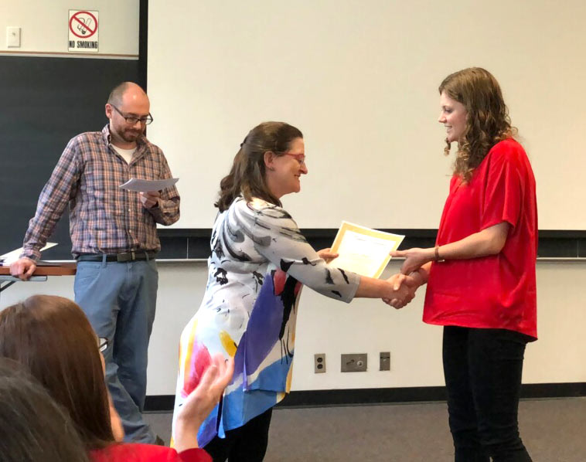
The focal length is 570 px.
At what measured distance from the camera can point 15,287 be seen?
3236mm

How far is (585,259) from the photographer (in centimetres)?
359

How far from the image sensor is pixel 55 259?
326 centimetres

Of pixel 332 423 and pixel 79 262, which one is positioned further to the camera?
pixel 332 423

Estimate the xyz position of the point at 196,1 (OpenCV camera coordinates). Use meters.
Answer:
(-0.54, -1.28, 3.20)

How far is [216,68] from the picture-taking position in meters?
3.23

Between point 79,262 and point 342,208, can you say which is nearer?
point 79,262

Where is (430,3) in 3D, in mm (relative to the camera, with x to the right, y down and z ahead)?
(815, -1344, 3379)

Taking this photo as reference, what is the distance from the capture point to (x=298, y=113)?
3320 millimetres

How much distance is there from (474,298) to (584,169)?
2.33m

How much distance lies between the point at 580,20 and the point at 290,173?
107 inches

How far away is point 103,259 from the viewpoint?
98.0 inches

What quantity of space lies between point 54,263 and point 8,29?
1.41 metres

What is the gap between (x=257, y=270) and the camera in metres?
1.65

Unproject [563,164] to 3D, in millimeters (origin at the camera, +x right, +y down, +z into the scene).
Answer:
(1671, -412, 3529)

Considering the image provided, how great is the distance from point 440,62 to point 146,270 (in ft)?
6.91

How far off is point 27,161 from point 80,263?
1.06 m

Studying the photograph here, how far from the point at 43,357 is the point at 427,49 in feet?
10.1

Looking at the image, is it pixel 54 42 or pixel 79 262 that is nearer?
pixel 79 262

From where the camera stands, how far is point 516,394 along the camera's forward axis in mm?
1666

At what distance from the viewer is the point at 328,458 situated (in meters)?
2.72
